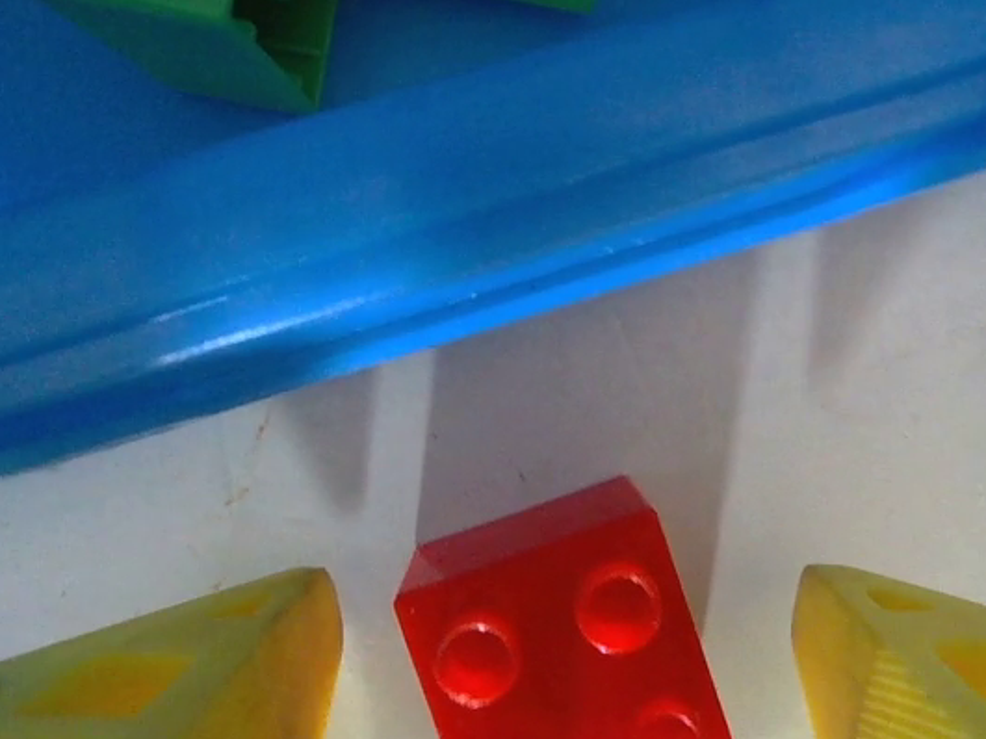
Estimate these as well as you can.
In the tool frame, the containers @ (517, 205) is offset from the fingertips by 0.4 centimeters left, 5.9 centimeters up and 2.4 centimeters back.
